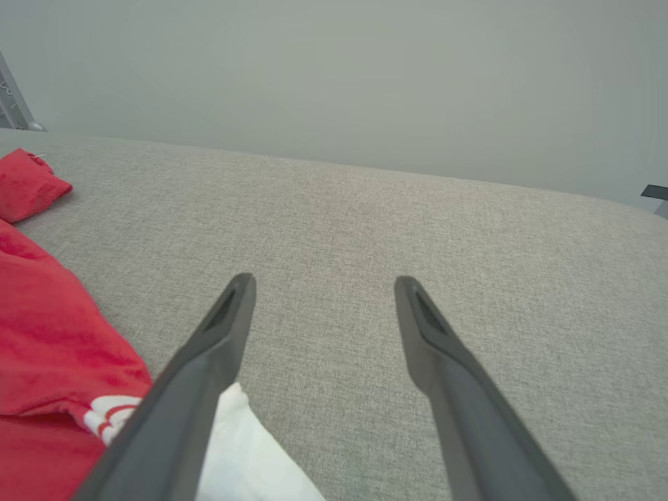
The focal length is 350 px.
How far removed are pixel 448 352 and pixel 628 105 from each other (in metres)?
0.572

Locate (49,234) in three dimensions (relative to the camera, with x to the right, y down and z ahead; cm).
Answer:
(-22.3, -1.3, 25.7)

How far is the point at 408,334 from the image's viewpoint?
93 millimetres

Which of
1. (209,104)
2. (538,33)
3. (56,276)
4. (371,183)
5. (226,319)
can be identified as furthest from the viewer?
(209,104)

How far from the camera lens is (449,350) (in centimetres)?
8.1

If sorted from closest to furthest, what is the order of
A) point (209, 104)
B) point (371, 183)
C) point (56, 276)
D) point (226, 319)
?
point (226, 319), point (56, 276), point (371, 183), point (209, 104)

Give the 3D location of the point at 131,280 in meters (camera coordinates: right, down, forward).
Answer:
(-0.138, 0.020, 0.229)

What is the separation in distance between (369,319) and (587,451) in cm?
12.5

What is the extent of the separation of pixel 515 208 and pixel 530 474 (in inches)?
12.94

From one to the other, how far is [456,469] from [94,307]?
203mm

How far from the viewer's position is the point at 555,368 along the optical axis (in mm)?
208

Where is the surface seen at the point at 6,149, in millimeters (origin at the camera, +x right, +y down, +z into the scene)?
(-375, -116, 368)

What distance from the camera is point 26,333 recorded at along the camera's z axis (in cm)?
17.6

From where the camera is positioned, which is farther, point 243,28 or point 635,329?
point 243,28

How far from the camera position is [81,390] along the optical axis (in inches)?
5.95

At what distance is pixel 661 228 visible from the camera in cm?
34.5

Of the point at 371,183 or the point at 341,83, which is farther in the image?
the point at 341,83

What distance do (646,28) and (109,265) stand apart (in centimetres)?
61.5

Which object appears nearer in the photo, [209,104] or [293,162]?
[293,162]

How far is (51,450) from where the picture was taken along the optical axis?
150 millimetres

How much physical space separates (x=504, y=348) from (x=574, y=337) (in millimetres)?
51

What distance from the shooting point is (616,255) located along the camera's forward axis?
11.72 inches

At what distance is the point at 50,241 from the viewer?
25.1cm
